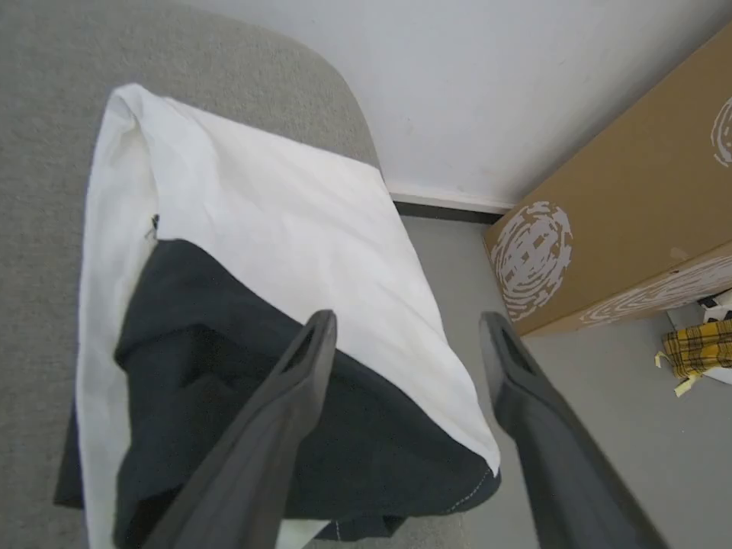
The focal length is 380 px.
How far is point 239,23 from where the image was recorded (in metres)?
0.326

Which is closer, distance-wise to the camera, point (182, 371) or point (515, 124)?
point (182, 371)

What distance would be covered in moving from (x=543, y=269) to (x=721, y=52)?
0.390 m

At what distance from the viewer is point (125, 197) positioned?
0.527 ft

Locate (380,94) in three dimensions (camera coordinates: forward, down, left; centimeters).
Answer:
(50.5, -24.1, -2.0)

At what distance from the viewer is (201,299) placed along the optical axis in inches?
5.38

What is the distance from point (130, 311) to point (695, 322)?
1.159 m

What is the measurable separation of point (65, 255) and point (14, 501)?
0.311 ft

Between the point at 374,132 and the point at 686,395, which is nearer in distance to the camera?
the point at 374,132

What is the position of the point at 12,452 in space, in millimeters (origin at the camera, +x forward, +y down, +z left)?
(138, 62, 123)

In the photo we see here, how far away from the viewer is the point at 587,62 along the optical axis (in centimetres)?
48.8

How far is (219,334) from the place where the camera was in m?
0.136

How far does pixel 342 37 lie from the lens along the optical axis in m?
0.429

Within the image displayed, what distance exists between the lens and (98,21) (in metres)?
0.253

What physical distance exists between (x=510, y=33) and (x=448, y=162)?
234mm

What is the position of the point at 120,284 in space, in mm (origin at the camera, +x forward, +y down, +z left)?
(149, 4, 91)

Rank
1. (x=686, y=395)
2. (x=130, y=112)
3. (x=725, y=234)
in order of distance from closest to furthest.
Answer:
(x=130, y=112) < (x=725, y=234) < (x=686, y=395)

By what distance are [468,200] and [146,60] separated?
0.623 m

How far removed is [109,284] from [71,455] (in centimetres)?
6.1

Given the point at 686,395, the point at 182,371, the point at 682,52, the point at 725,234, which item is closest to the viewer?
the point at 182,371

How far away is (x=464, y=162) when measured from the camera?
2.151 ft

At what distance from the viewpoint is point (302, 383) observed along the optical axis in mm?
83

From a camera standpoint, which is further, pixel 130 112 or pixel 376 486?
pixel 130 112
